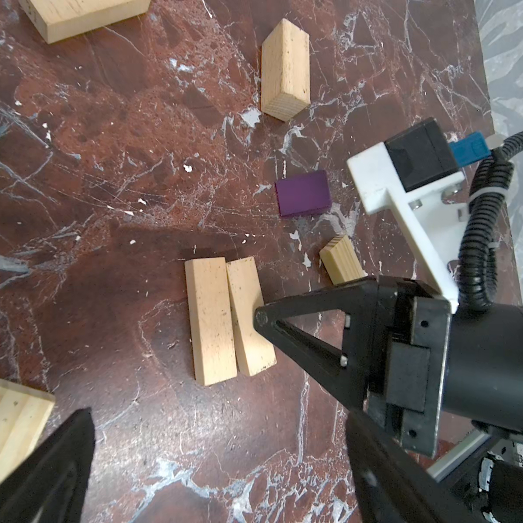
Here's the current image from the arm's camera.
Does the short purple block at column 304, row 197 measure less than 10cm in width?
yes
Up or down in the image: which way must the pale block at column 255, row 349 move to reach the short purple block at column 304, row 197?
up
